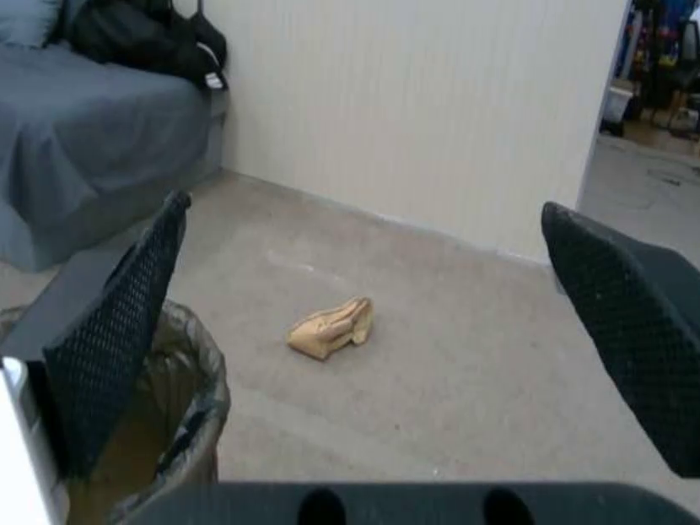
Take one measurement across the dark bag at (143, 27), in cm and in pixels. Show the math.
True span ≈ 48.7 cm
Opposite edges: (85, 2), (224, 64)
Span in the image = √((224 − 85)² + (64 − 2)²) = 152 px
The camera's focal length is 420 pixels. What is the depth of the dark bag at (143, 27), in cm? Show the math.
Distance = focal length × true span ÷ span in the image = 420 × 48.7 ÷ 152 = 134.6 cm
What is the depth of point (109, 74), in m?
1.145
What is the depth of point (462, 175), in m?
1.360
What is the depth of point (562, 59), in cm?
120.9
